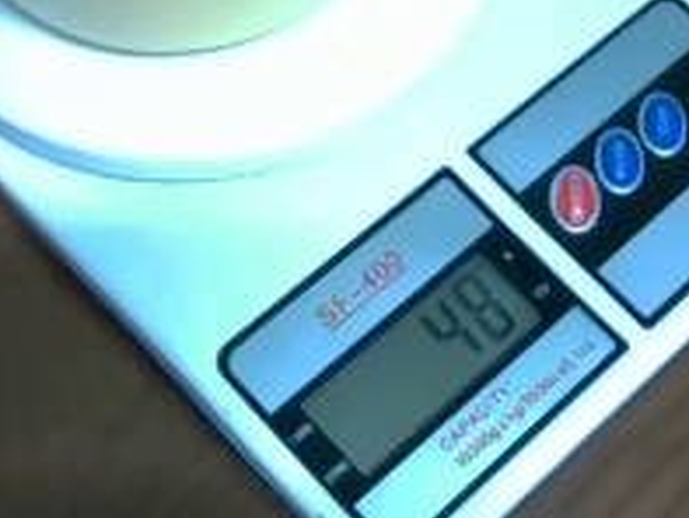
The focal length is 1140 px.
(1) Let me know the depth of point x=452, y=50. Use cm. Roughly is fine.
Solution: 26 centimeters
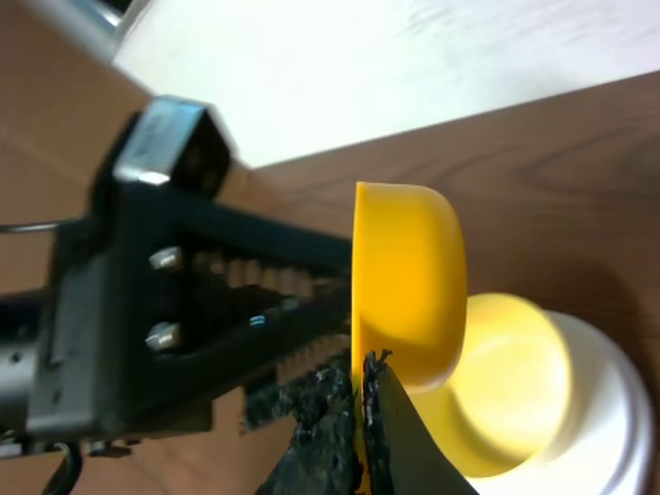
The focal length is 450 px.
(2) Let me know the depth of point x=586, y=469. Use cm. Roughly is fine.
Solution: 25 centimeters
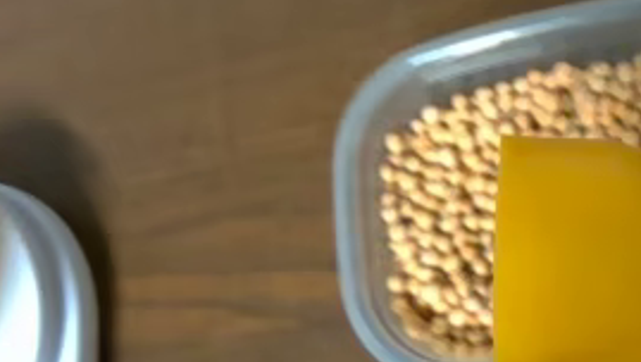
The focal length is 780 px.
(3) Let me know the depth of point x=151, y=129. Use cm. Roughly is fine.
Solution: 39 centimeters
